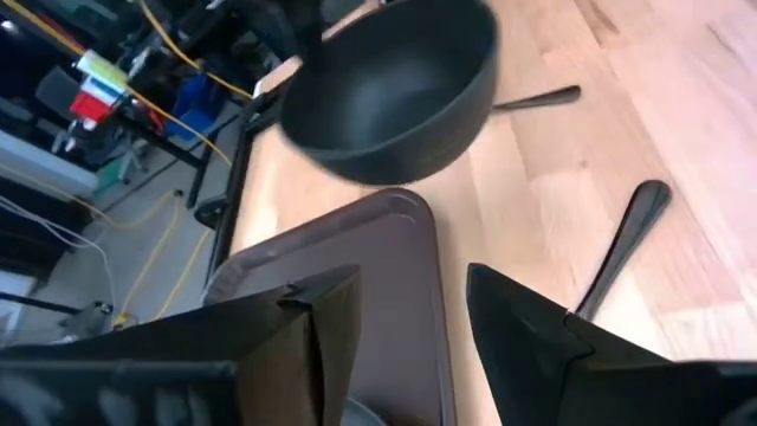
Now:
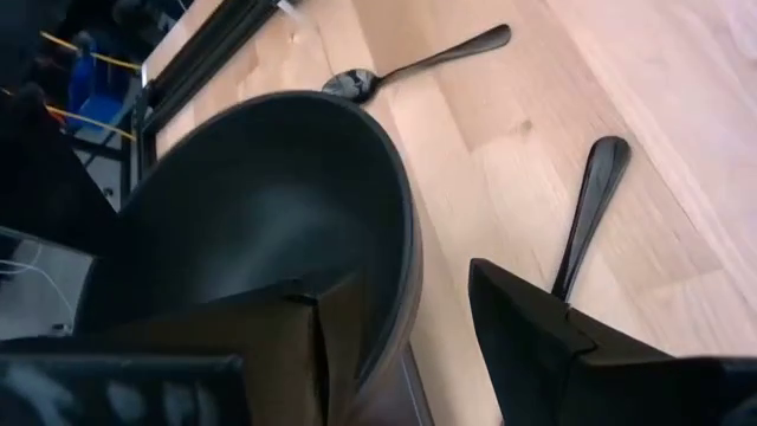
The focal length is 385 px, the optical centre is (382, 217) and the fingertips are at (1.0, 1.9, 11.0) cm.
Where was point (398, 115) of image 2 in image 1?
[472, 146]
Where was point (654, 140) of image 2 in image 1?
[694, 188]
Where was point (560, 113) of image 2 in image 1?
[613, 158]
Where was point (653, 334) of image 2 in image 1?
[672, 351]
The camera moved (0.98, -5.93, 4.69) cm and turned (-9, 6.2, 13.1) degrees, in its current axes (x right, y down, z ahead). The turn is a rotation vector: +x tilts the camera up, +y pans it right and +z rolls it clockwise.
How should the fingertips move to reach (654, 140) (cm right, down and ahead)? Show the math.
Same point in image 1: (694, 188)
Lens distortion: small
Without the rotation = (694, 188) rotated by (9, -6.2, -13.1) degrees = (620, 68)
Shift in y = 68 - 140 = -72 px
Pixels from centre = 68 - 217 = -149 px
Depth = (focal length × move down - pixels from centre × move ahead) / shift = (385 × (-5.93) - (-149) × 4.69) / (-72) = (-2283.05 - (-698.81)) / (-72) = -1584.24 / (-72) = 22.0 cm
Right of the camera ≈ 15.8 cm
Down from the camera ≈ -4.5 cm
From the fingertips = (right, down, depth) - fingertips = (15.8, -4.5, 22.0) - (1.0, 1.9, 11.0) = (14.8, -6.4, 11.0) cm
Between the fingers? no
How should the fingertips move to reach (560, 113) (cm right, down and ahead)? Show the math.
Same point in image 1: (613, 158)
Lens distortion: small
Without the rotation = (613, 158) rotated by (9, -6.2, -13.1) degrees = (543, 53)
Shift in y = 53 - 113 = -60 px
Pixels from centre = 53 - 217 = -164 px
Depth = (focal length × move down - pixels from centre × move ahead) / shift = (385 × (-5.93) - (-164) × 4.69) / (-60) = (-2283.05 - (-769.16)) / (-60) = -1513.89 / (-60) = 25.2 cm
Right of the camera ≈ 11.8 cm
Down from the camera ≈ -6.9 cm
From the fingertips = (right, down, depth) - fingertips = (11.8, -6.9, 25.2) - (1.0, 1.9, 11.0) = (10.8, -8.8, 14.2) cm
Between the fingers? no
